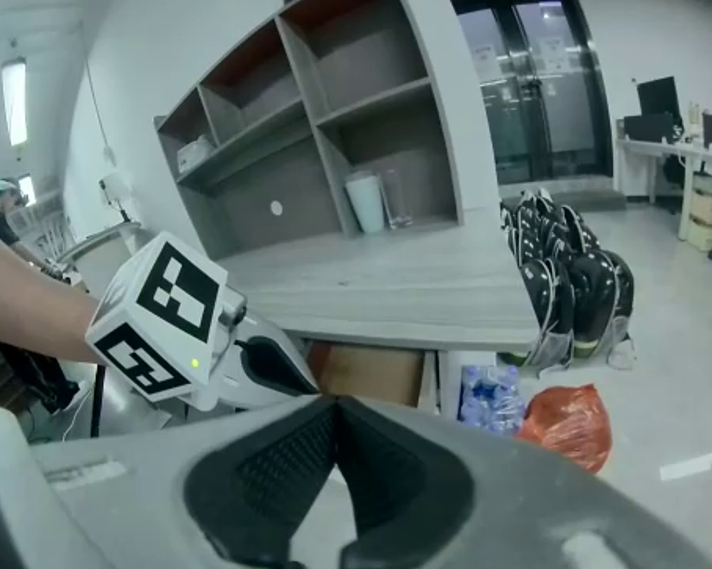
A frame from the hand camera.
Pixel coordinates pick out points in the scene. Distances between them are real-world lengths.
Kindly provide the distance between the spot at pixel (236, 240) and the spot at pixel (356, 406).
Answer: 98.3 cm
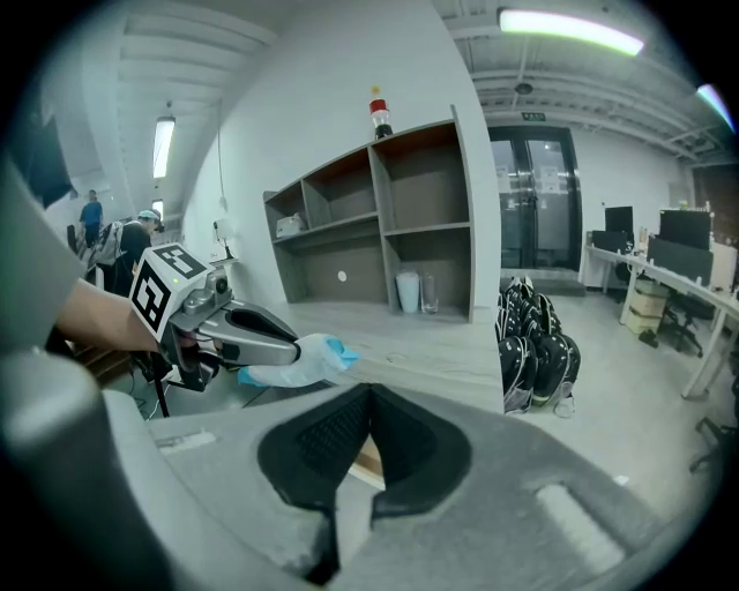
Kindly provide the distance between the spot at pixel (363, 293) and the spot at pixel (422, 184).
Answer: 50.5 cm
